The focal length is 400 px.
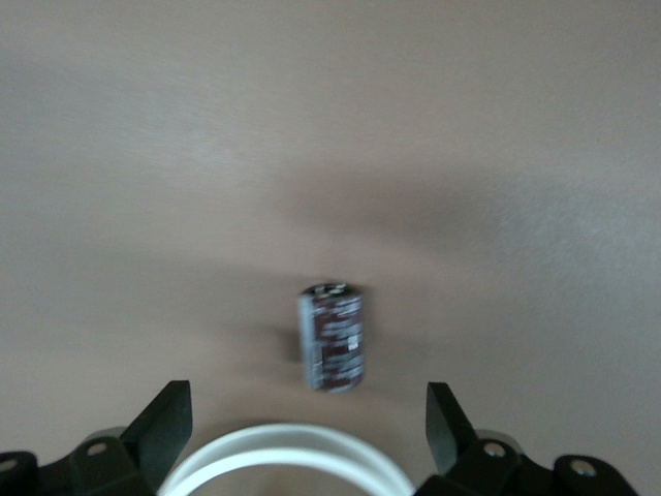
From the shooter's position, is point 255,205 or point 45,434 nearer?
point 255,205

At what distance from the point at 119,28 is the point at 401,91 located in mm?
136

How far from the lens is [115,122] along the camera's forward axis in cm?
19.5

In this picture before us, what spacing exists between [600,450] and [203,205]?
0.845ft

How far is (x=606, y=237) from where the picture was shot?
20.3 cm

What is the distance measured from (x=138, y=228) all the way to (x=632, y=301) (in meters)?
0.260

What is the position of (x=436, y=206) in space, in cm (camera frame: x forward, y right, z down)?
(20.1, 5.1, -2.3)

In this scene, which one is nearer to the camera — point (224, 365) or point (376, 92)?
point (376, 92)

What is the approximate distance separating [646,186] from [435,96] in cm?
11.5

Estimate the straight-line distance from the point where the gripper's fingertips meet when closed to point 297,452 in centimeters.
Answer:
5.5

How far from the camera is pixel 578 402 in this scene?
0.220m

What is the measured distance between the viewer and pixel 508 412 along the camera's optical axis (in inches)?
8.74

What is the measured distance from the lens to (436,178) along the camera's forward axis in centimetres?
19.8

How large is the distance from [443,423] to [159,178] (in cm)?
16.9

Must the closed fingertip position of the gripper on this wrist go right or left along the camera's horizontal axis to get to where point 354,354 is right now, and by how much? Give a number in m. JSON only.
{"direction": "right", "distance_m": 0.020}

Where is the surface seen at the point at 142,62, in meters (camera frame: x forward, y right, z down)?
(0.189, -0.092, -0.091)

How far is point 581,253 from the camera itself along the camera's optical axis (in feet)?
0.671

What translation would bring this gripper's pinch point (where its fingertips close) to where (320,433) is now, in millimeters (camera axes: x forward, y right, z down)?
(55, 3, 37)

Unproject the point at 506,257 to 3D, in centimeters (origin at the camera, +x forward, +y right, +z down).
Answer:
(20.5, 8.9, 0.3)

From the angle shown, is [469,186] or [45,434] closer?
[469,186]

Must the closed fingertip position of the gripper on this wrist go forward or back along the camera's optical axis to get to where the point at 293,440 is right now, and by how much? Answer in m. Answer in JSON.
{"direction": "forward", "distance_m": 0.048}

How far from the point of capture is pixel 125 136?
0.196 m

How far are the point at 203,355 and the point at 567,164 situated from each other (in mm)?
212

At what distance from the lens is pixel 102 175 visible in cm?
20.0

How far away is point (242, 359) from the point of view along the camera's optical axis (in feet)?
0.715
